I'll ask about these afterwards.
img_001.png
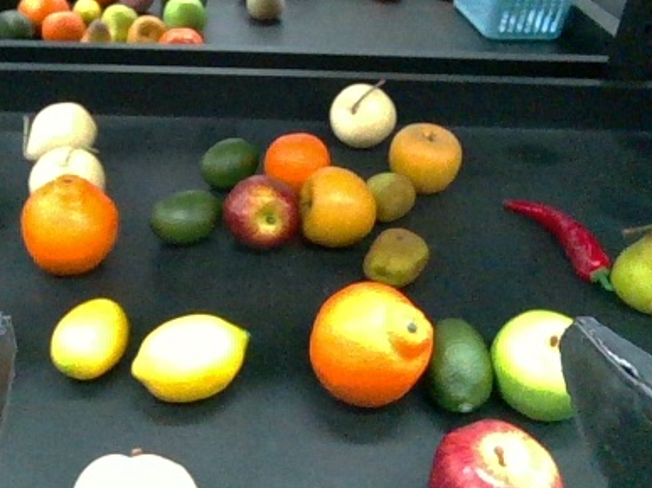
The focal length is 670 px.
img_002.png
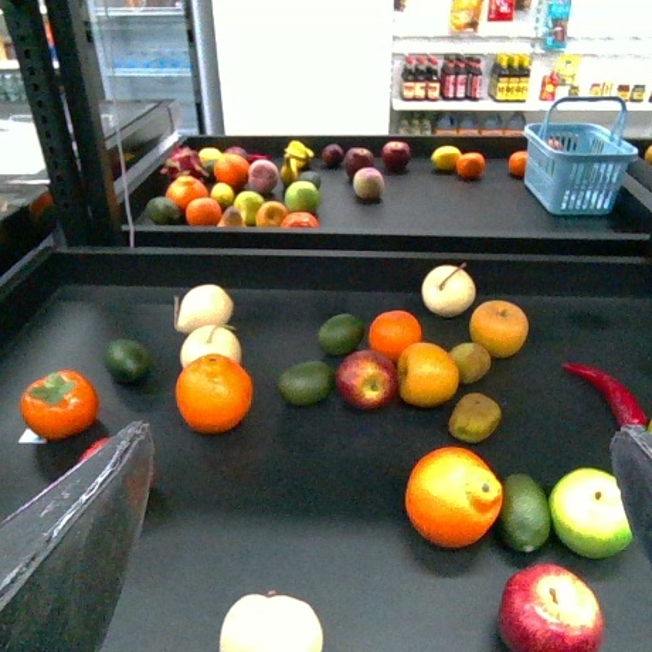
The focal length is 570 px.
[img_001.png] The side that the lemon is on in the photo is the left.
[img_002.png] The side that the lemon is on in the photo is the right.
